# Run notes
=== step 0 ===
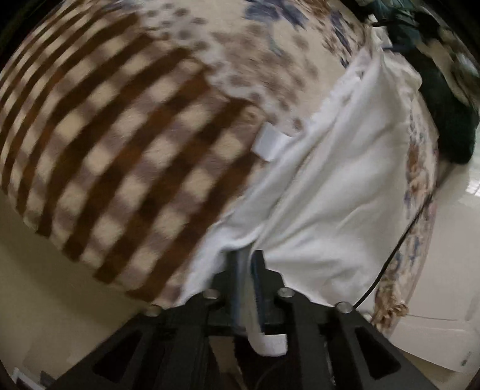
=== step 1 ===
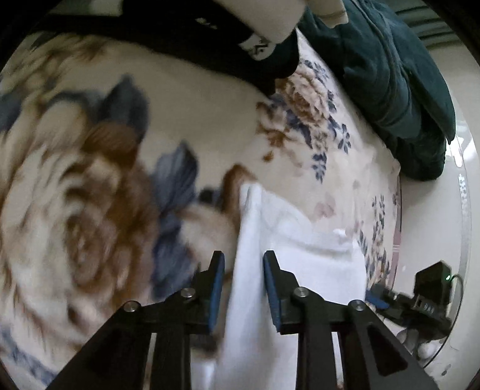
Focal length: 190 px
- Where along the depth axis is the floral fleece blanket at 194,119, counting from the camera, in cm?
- around 13.6 cm
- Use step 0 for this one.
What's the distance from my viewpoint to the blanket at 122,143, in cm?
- around 8.9 cm
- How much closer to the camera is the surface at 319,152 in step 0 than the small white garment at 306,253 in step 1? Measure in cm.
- 2.6 cm
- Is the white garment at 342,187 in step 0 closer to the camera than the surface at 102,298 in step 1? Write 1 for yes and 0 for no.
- 0
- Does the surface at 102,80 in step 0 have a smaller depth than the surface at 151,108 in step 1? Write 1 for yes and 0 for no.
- 1
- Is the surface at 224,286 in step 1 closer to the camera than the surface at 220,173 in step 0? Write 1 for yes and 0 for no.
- 0
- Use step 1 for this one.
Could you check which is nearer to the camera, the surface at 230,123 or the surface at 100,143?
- the surface at 100,143
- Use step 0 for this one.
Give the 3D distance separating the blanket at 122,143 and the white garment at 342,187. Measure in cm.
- around 17.8 cm
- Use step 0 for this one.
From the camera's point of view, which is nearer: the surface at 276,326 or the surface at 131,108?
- the surface at 276,326
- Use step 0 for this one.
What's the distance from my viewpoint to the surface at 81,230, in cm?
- around 8.0 cm
